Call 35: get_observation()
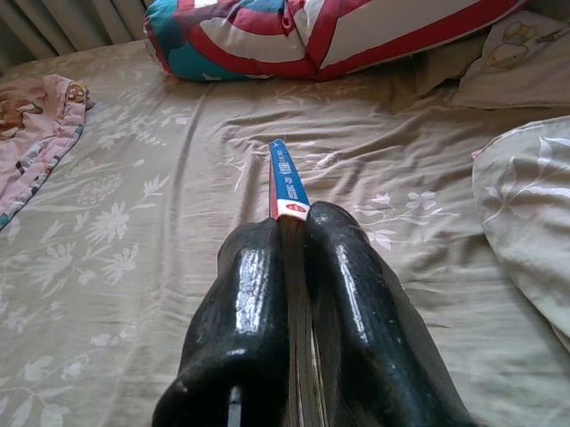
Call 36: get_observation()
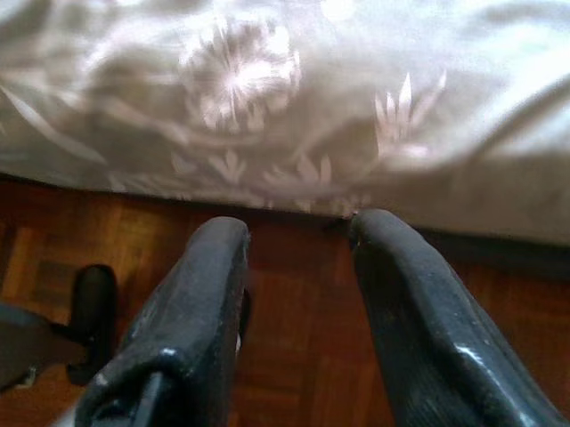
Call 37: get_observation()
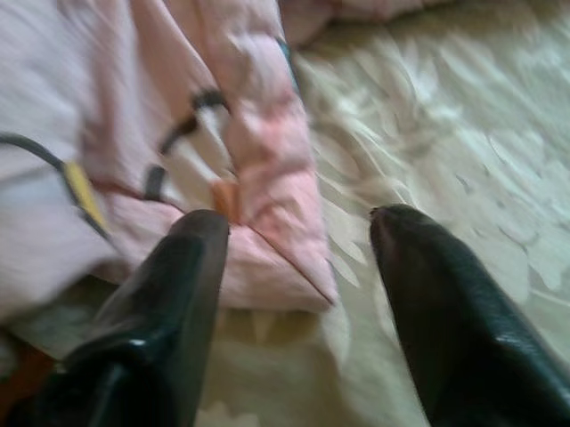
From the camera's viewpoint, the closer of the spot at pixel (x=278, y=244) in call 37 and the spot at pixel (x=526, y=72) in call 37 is the spot at pixel (x=278, y=244) in call 37.
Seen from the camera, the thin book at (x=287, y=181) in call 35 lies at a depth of 11.3 centimeters.
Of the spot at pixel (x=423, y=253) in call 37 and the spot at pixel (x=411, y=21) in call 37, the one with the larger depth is the spot at pixel (x=411, y=21) in call 37.
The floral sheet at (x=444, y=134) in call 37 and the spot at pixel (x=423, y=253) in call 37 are 17.6 centimeters apart.
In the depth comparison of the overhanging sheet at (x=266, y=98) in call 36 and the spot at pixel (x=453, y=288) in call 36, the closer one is the spot at pixel (x=453, y=288) in call 36.
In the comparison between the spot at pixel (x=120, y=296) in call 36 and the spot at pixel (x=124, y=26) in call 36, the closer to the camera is the spot at pixel (x=124, y=26) in call 36.
